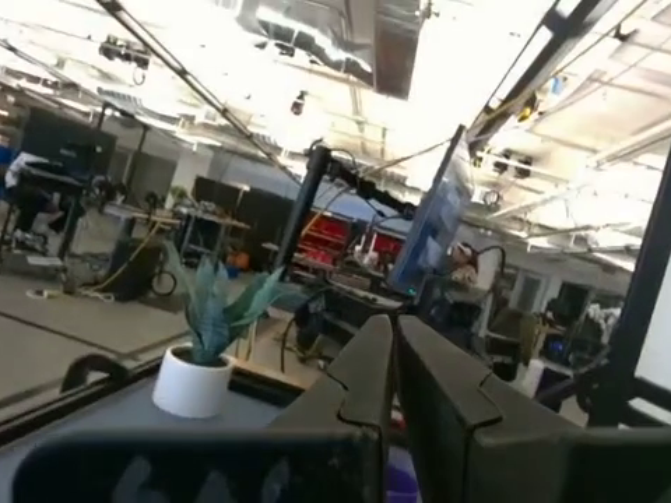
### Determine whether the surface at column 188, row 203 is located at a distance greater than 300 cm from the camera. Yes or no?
yes

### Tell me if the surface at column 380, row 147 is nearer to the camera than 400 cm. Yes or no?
no

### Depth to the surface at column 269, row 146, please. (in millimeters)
approximately 5286 mm

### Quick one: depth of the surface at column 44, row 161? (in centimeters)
approximately 437.8 cm

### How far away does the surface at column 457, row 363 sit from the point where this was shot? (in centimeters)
approximately 7.7 cm

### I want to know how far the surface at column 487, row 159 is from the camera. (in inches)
approximately 190.7 in

